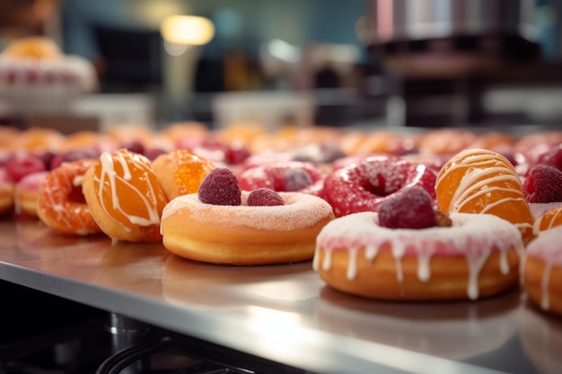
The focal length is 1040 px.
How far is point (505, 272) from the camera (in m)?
0.45
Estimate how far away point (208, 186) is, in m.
0.54
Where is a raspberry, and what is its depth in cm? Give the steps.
Position in the image: (408, 210)
Edges: (378, 213), (433, 206)
Size in pixels = √((433 − 378)² + (213 − 206)²) = 55 px
Actual size ≈ 2.4 cm
Depth = focal length × actual size / size in pixels = 1040 × 2.4 / 55 = 45.4 cm
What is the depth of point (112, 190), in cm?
57.7
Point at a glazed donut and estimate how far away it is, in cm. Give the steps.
Position in the image: (419, 258)
Edges: (315, 256), (518, 258)
Size in pixels = √((518 − 315)² + (258 − 256)²) = 203 px
Actual size ≈ 8.7 cm
Depth = focal length × actual size / size in pixels = 1040 × 8.7 / 203 = 44.6 cm
